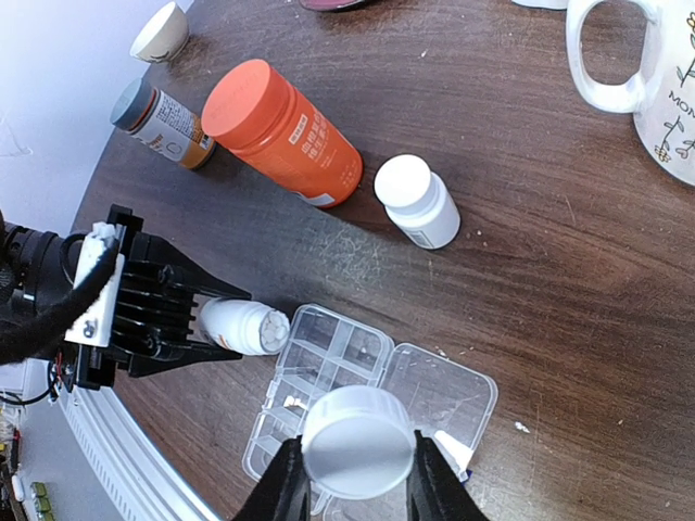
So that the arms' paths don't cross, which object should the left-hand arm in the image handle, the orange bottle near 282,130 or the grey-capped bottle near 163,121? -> the grey-capped bottle
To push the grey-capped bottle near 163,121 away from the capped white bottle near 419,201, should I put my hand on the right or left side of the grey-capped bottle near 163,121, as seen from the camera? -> right
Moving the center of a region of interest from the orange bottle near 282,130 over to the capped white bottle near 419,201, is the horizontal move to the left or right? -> right
